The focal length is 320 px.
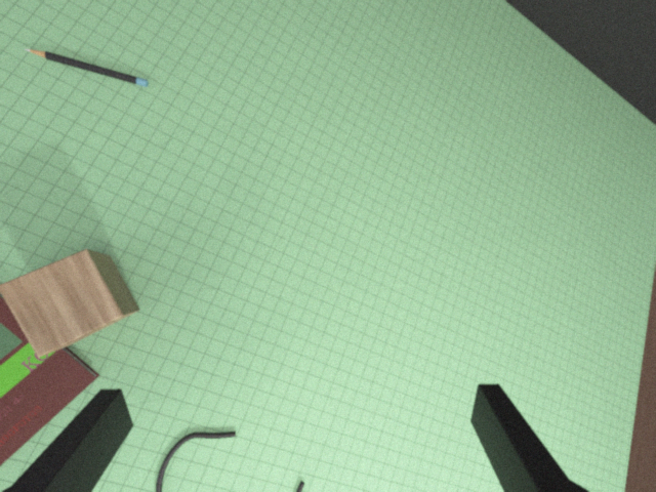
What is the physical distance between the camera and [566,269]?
0.500 meters

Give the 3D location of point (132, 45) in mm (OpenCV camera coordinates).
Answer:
(-205, -210, 334)

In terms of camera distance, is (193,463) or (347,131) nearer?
(193,463)

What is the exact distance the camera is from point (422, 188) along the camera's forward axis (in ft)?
1.413

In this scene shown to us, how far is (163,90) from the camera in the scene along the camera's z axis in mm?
338

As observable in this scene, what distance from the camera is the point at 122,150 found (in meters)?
0.319

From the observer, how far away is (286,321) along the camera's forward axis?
1.152 ft

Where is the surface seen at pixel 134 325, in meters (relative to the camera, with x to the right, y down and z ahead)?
(-0.185, 0.076, 0.305)

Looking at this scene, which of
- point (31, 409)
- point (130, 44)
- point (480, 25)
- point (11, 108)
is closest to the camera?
point (31, 409)

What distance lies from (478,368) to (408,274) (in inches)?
6.35

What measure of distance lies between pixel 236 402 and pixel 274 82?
1.182ft

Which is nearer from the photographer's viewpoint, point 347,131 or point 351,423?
point 351,423

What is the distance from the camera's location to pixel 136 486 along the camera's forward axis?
29.0 centimetres

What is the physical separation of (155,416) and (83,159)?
25.6 cm

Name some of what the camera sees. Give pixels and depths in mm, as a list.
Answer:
- pen [90,68]: 313 mm
- cube [69,300]: 242 mm

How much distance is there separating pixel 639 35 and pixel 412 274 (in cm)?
54.0

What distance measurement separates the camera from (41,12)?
31.1cm

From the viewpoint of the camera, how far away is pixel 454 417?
0.405m
